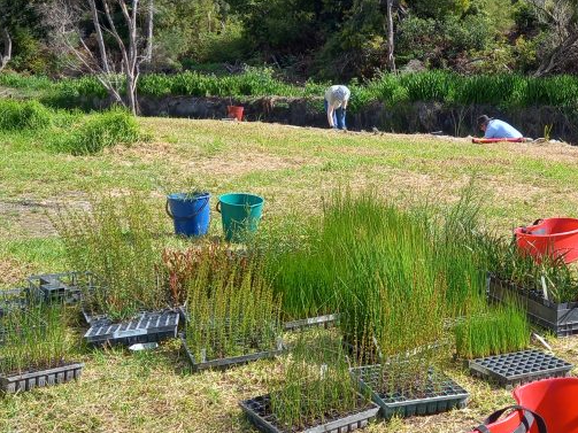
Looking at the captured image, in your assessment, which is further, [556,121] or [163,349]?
[556,121]

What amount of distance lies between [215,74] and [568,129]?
1695cm

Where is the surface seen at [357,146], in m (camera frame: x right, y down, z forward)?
(1.14, -1.15, 13.45)

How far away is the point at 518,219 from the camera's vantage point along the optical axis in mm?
7269

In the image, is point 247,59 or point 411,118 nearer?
point 411,118

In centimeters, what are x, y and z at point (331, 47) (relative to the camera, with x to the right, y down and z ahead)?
(159, -613, 3008)

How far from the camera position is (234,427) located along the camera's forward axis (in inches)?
133

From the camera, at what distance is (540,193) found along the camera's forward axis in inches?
343

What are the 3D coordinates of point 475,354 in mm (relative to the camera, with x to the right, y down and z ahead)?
(930, 689, 3990)

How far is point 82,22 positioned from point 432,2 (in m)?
15.1

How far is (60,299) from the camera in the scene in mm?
4826

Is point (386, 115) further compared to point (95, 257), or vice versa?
point (386, 115)

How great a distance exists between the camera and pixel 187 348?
4.10 metres

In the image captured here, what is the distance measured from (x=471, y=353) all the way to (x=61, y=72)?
35.3 metres

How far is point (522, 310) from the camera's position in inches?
171

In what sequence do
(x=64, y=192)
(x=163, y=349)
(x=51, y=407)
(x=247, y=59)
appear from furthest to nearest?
1. (x=247, y=59)
2. (x=64, y=192)
3. (x=163, y=349)
4. (x=51, y=407)

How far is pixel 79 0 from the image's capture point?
87.1 feet

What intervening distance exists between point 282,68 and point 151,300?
2812 cm

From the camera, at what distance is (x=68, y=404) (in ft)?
11.9

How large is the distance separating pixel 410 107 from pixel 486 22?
7.92m

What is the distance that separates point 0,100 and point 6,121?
115cm

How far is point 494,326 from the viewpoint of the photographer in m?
4.01

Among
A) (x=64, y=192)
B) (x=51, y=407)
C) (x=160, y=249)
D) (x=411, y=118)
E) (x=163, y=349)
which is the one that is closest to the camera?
(x=51, y=407)
